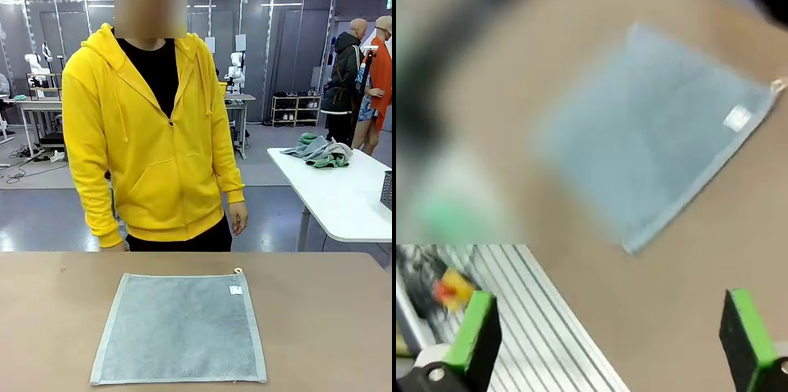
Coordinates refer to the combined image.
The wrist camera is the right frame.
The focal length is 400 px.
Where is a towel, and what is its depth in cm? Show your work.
Pixel: (657, 131)
Edges: (581, 198), (711, 60)
Size in the image = sqrt((711 - 581)^2 + (198 - 60)^2) = 190 px
Actual size: about 33.3 cm
Depth = focal length * actual size / size in the image = 400 * 33.3 / 190 = 70.1 cm
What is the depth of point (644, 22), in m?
0.761
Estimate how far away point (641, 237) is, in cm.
60.9
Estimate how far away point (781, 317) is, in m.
0.474
